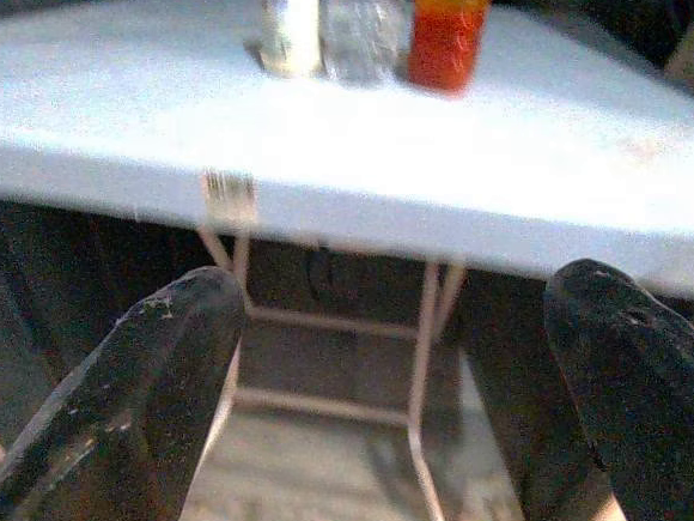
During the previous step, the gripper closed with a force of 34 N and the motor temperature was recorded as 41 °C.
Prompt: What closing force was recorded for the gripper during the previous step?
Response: The recorded closing force was 34 N.

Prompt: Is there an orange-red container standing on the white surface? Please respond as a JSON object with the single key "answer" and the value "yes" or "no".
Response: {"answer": "yes"}

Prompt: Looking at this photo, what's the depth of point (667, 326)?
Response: Estimated at 7.0 cm.

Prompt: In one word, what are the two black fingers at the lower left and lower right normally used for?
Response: Gripping

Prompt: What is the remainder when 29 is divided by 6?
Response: The remainder is five.

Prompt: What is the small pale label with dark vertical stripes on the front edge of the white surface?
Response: It is a barcode sticker.

